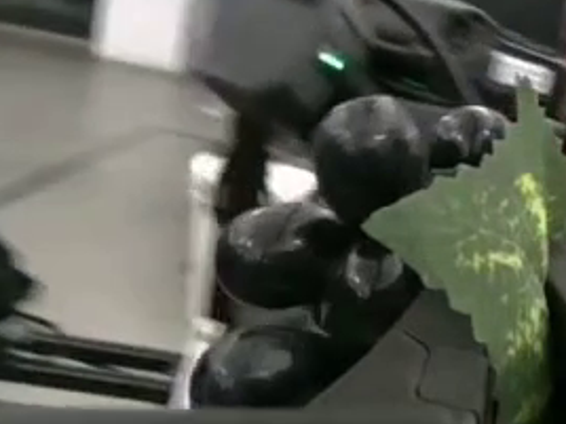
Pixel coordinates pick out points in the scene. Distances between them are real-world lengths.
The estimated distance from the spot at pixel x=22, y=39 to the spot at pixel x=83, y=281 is 3.58 m.
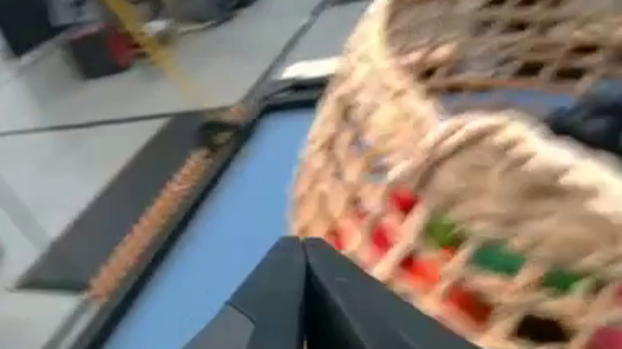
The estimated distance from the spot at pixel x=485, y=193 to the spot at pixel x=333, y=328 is 0.12 m.
